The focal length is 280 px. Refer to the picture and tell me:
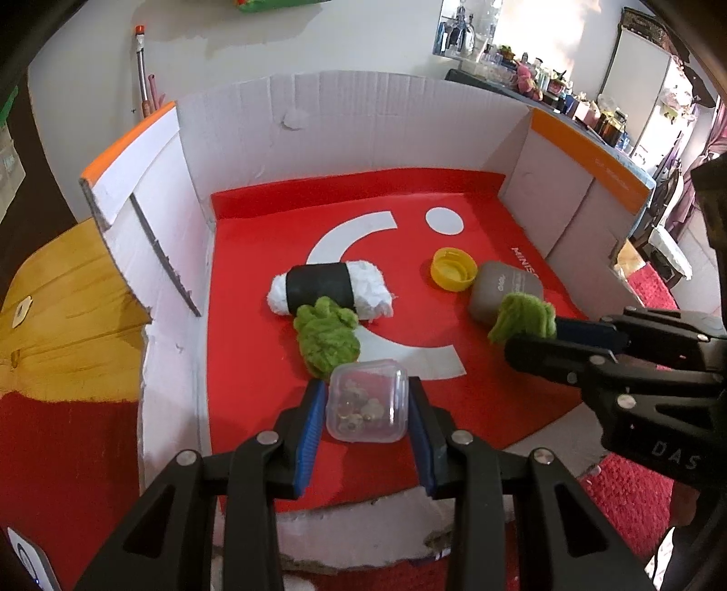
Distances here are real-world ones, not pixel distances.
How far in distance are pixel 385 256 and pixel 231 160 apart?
0.414 feet

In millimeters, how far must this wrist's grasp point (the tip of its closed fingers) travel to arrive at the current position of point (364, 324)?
36

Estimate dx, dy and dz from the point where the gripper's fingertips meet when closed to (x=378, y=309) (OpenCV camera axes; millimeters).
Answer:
(7, -37, 9)

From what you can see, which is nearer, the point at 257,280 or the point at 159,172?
the point at 159,172

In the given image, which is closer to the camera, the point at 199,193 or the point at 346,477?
the point at 346,477

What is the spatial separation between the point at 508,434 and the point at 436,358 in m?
0.057

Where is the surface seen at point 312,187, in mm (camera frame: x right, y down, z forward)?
(-38, -94, 188)

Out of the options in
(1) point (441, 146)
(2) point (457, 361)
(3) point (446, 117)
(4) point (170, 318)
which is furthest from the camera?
(1) point (441, 146)

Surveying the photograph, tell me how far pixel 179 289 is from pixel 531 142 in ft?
0.935

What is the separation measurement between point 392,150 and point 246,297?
0.485 ft

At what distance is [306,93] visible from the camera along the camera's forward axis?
0.133 metres

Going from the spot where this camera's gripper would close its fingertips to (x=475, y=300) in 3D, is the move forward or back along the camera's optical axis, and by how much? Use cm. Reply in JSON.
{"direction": "forward", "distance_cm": 2.4}

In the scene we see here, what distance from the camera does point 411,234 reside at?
0.642 feet

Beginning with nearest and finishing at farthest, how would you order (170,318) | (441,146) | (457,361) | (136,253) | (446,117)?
(136,253) < (170,318) < (457,361) < (446,117) < (441,146)

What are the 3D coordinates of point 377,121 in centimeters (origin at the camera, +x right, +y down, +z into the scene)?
(0.9, -13.6, 16.1)

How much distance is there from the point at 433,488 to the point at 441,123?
8.80 inches

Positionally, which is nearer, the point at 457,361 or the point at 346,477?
the point at 346,477

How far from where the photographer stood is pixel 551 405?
0.128 metres

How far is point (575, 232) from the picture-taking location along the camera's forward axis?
165 mm

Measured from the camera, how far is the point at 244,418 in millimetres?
115

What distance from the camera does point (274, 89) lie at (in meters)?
0.123

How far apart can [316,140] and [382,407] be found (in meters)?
0.171

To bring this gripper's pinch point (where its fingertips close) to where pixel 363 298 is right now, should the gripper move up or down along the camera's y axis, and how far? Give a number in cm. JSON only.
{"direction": "up", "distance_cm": 4.3}

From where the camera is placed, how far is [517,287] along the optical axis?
0.149 m

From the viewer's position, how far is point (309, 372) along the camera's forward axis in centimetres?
13.0

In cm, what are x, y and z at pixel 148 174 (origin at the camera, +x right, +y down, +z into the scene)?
(-9.9, -6.4, 8.6)

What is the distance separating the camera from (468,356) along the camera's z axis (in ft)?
0.477
